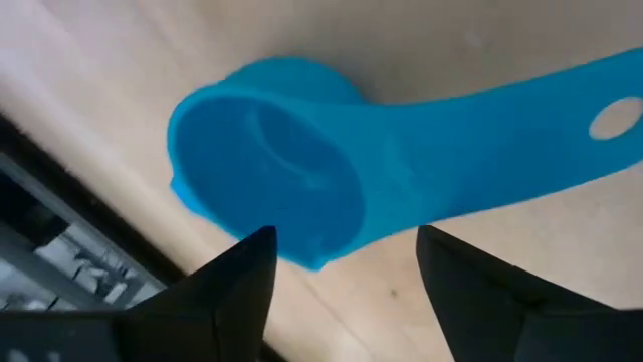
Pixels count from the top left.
For this image, determine the depth of the light blue cup at 300,181. Use a full sentence.

Relative to the camera, the light blue cup at 300,181 sits at a depth of 135 millimetres.

Quick one: depth of the spot at pixel 138,230? Use a full sentence.

The distance from the camera to the spot at pixel 138,230 comes out to 250 millimetres.

What depth does the camera see the spot at pixel 593,58 at? Use a full sentence.

The estimated depth of the spot at pixel 593,58 from the camera is 84 millimetres.

Guess how far the spot at pixel 365,79 is from the lens. Use a full sentence.

Measured from the camera, the spot at pixel 365,79 is 109 millimetres away.

